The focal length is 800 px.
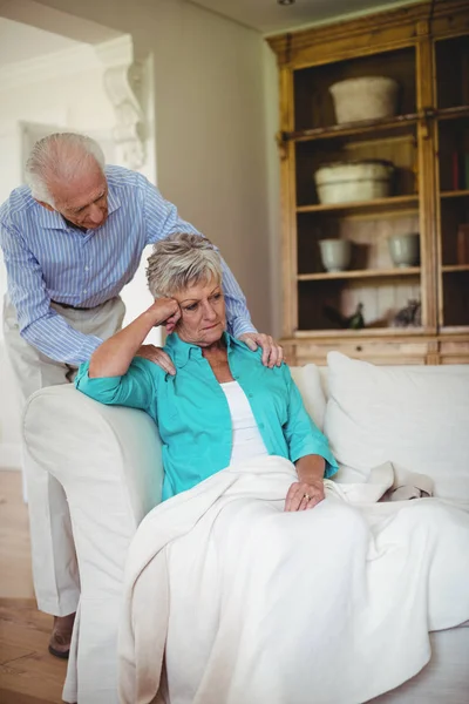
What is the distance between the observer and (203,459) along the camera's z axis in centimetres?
187

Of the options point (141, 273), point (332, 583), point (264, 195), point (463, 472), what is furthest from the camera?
point (264, 195)

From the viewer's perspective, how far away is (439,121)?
398 cm

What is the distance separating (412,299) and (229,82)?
153 cm

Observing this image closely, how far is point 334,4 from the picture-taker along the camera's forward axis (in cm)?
416

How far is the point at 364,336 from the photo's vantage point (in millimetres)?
4023

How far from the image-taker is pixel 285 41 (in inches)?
163

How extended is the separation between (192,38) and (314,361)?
176 cm

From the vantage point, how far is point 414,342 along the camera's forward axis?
12.9 ft

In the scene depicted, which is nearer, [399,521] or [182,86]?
[399,521]

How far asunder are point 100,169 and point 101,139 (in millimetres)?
2267

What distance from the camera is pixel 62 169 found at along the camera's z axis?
194cm

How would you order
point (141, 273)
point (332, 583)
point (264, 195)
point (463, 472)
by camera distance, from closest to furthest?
point (332, 583)
point (463, 472)
point (141, 273)
point (264, 195)

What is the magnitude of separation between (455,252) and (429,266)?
10.0 inches

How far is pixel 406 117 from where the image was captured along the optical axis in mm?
3957

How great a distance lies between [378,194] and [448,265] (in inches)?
20.3

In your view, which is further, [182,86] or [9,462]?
[9,462]

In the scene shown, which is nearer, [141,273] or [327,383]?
[327,383]

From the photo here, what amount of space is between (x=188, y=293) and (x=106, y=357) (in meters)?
0.28

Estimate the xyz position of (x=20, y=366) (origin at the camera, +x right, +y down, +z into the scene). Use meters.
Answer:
(-0.60, 0.04, 2.24)

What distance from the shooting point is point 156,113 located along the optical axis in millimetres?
3773

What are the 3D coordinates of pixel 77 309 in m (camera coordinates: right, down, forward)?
(-0.45, -0.12, 2.31)

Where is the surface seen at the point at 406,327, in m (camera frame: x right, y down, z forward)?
(0.86, -0.12, 3.98)
